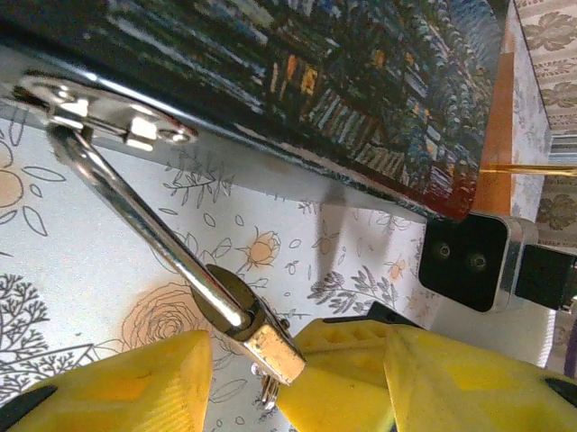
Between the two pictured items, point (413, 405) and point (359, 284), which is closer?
point (413, 405)

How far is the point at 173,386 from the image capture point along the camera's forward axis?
0.219ft

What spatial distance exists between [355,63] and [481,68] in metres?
0.063

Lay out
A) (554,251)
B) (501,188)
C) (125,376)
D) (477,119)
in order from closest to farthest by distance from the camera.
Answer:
(125,376) < (477,119) < (554,251) < (501,188)

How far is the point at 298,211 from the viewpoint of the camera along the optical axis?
0.187 m

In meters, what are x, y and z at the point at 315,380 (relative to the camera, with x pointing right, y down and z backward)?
(0.008, 0.051, -0.109)

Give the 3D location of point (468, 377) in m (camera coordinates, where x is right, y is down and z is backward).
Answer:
(0.036, 0.033, -0.072)

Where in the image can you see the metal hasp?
[100,108]

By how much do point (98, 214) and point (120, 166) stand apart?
0.72 inches

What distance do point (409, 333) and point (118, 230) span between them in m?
0.102

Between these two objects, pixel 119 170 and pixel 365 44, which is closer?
pixel 365 44

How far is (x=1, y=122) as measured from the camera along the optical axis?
9.9cm

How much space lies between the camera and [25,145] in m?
0.103

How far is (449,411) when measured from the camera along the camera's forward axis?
5.7 centimetres

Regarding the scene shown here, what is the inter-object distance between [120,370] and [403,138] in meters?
0.083

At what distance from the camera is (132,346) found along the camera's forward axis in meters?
0.133

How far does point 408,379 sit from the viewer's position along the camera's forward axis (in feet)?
0.247

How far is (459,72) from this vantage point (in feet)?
0.330
